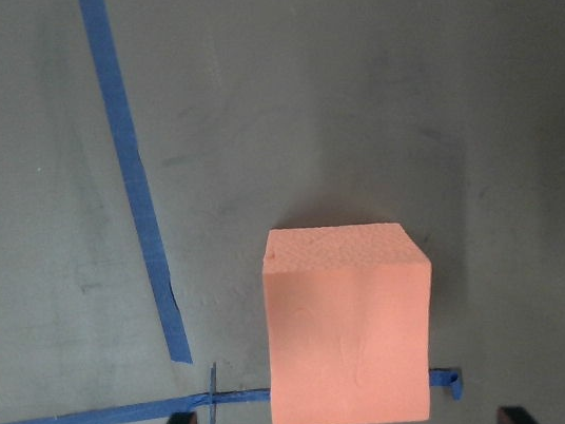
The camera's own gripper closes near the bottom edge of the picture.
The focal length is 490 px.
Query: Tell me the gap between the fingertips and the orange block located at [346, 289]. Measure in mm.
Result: 43
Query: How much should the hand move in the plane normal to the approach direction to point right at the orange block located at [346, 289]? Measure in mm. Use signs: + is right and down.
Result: (1, -41)
